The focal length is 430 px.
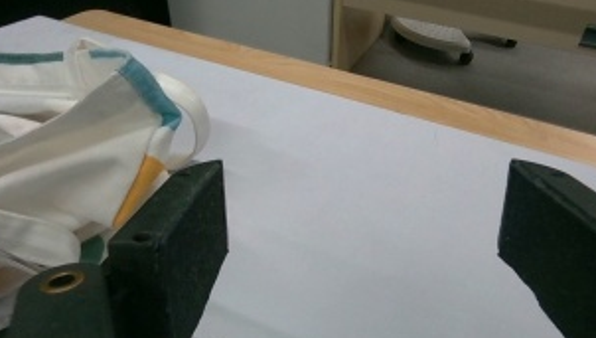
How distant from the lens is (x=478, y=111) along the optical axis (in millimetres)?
477

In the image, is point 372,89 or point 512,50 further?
point 512,50

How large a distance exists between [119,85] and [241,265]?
138mm

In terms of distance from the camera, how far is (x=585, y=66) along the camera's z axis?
1.781 meters

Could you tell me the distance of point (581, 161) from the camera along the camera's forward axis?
0.406 metres

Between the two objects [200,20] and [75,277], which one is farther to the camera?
[200,20]

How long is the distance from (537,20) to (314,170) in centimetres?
120.3

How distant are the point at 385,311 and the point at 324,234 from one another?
0.242 feet

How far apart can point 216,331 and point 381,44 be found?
184.9cm

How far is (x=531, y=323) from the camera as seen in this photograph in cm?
25.9

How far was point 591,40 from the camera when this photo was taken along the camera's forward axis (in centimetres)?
119.2

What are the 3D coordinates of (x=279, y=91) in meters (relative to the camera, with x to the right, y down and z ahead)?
(-0.020, -0.085, 0.474)

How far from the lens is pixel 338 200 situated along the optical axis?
0.344 meters

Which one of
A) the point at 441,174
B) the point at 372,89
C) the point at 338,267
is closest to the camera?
the point at 338,267

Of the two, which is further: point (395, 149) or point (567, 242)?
point (395, 149)

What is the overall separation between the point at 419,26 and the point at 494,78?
0.405 meters

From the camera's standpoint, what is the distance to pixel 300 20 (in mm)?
1545

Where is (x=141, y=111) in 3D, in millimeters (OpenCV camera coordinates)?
(-94, -35, 265)

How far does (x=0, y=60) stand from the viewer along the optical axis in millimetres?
341

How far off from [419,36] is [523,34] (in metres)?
0.589

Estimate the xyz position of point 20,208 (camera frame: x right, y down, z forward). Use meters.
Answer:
(-0.159, 0.023, 0.259)

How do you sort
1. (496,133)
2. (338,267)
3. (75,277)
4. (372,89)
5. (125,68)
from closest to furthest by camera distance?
1. (75,277)
2. (125,68)
3. (338,267)
4. (496,133)
5. (372,89)

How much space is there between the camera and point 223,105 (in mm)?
453
